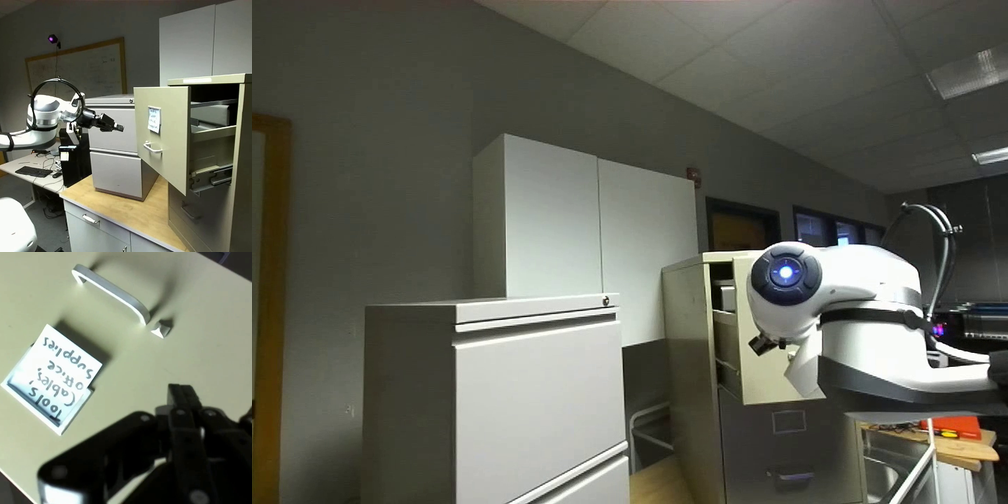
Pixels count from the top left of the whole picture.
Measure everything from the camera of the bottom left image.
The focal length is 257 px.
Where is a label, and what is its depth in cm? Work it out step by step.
Location: (57, 371)
Opposite edges: (31, 405), (75, 345)
Apparent size = √((75 - 31)² + (405 - 345)²) = 74 px
Actual size ≈ 7.7 cm
Depth = focal length × actual size / apparent size = 257 × 7.7 / 74 = 26.7 cm
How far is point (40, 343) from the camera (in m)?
0.271
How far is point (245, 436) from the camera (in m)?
0.102
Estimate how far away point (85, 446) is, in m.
0.104
